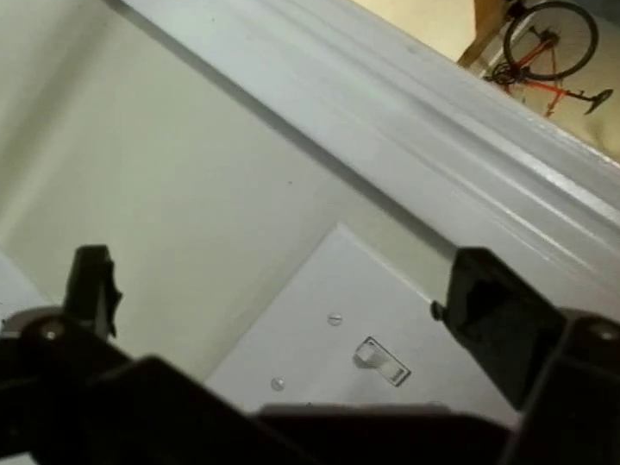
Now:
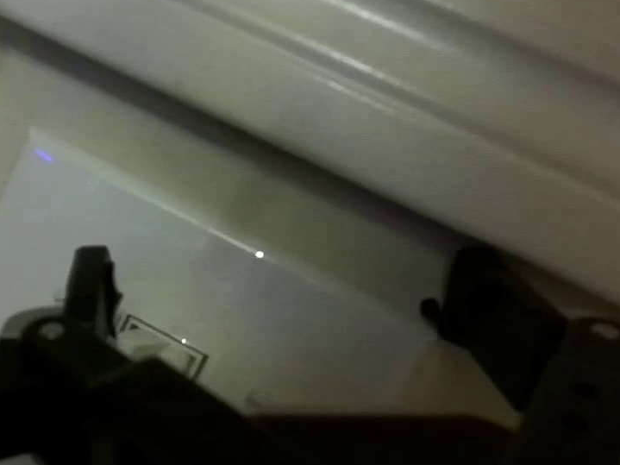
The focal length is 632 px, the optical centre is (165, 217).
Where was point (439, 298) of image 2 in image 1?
moved
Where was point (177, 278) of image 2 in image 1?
[404, 324]
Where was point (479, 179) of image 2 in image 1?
[601, 313]
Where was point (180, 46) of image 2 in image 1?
[438, 199]
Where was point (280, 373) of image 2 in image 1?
[454, 394]
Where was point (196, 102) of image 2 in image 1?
[440, 231]
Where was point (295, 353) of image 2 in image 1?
[466, 385]
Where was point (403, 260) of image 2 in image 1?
hidden
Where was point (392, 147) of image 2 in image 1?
[552, 283]
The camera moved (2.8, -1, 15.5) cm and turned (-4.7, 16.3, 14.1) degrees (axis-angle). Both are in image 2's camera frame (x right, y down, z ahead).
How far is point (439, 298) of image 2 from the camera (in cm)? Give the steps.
Same point in image 1: it moved, so can't triangulate
Estimated depth ≈ 16.4 cm
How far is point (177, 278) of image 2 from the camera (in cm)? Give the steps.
Same point in image 1: (404, 324)
Lens distortion: small
Corrected for the turn = (404, 324) rotated by (4.7, -16.3, -14.1) degrees = (225, 231)
Disparity in x = 225 - 177 = 48 px
Pixels from centre = 225 - 165 = 60 px
Depth = (focal length · move right - pixels from centre · move ahead) / disparity = (632 · 2.8 - 60 · 15.5) / 48 = (1769.6 - 930) / 48 = 839.6 / 48 = 17.5 cm
